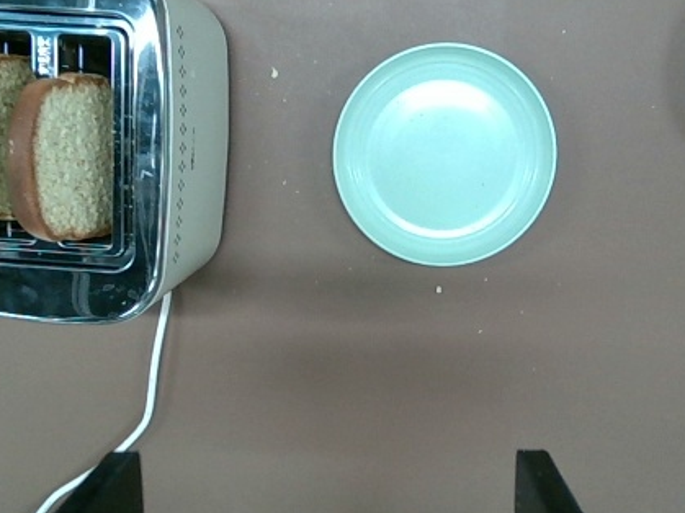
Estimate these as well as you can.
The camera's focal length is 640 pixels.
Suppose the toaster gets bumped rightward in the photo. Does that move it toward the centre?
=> Yes
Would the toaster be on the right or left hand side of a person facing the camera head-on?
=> Right
